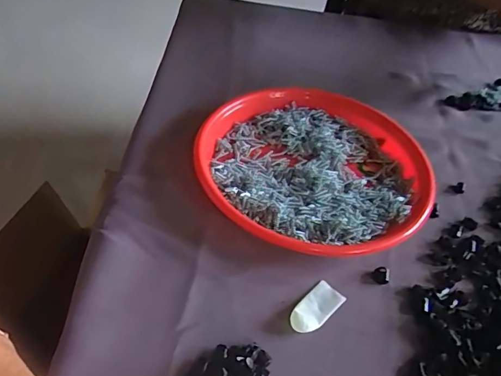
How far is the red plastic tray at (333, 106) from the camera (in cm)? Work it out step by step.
Edges: (196, 133), (430, 212)
Real size: about 25.8 cm
Size in the image = sqrt((430 - 196)^2 + (212 - 133)^2) = 247 px
Focal length: about 440 px
Depth = focal length * real size / size in the image = 440 * 25.8 / 247 = 46.0 cm
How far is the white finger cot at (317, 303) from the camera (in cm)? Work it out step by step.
Edges: (334, 288), (293, 331)
Real size: about 4.9 cm
Size in the image = sqrt((334 - 293)^2 + (331 - 288)^2) = 59 px
Depth = focal length * real size / size in the image = 440 * 4.9 / 59 = 36.5 cm
